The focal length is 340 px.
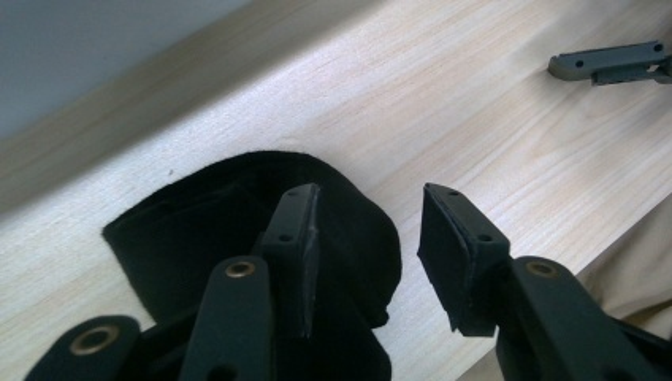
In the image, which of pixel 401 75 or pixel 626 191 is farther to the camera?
pixel 626 191

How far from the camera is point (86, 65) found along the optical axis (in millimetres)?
125

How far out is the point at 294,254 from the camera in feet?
0.234

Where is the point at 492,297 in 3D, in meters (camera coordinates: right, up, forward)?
(0.035, -0.024, 0.075)

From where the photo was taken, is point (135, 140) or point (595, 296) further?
point (595, 296)

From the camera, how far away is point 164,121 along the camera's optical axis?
13.8cm

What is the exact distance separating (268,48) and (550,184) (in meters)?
0.161

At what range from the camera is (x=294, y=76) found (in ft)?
0.489

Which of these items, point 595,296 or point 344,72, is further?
point 595,296

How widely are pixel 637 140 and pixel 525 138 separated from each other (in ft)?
0.254

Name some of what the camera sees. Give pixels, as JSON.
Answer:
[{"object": "black cloth", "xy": [240, 230]}]

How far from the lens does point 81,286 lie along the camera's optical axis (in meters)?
0.134

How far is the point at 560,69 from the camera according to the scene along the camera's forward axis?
0.541 feet

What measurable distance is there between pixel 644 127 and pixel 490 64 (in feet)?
0.354

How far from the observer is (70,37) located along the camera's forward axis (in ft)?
0.400

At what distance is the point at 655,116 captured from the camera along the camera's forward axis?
0.653 feet

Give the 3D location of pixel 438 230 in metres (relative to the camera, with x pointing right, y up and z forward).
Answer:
(0.027, -0.011, 0.090)

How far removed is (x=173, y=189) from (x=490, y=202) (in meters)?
0.150
